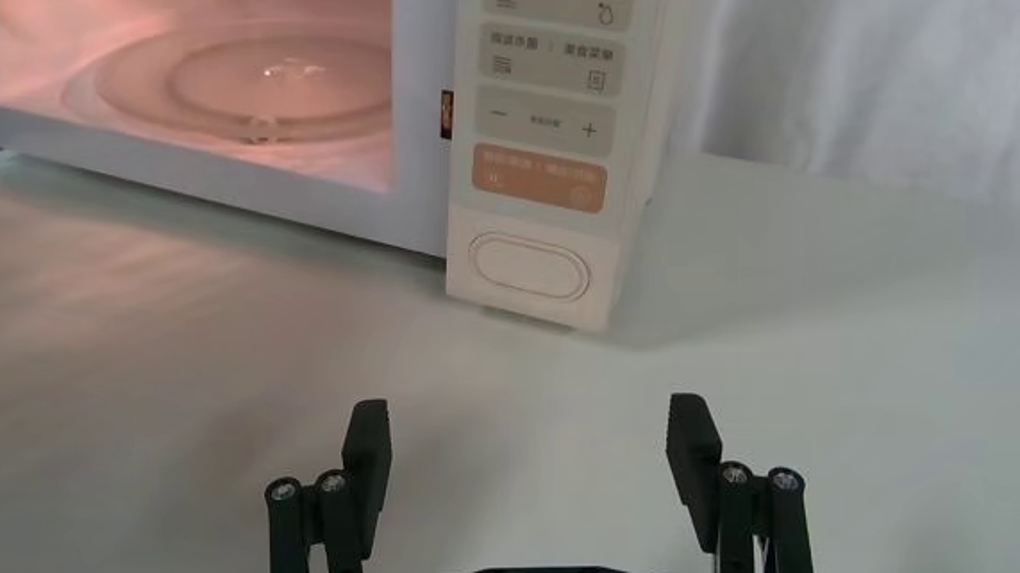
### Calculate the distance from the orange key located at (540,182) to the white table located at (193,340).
roughly 17.6 cm

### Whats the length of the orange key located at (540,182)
Around 5.7 cm long.

